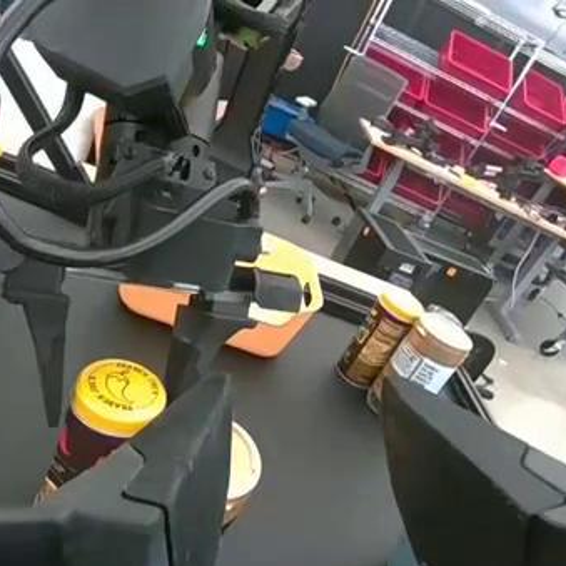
[request] Someone sees this photo directly on a screen. Which half, right or left, should they look at to find the yellow lid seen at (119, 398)?
A) right B) left
[reply] B)
[request] Should a rope on the yellow lid be pulled leftwards to centre it in the frame?
A) no B) yes
[reply] A)
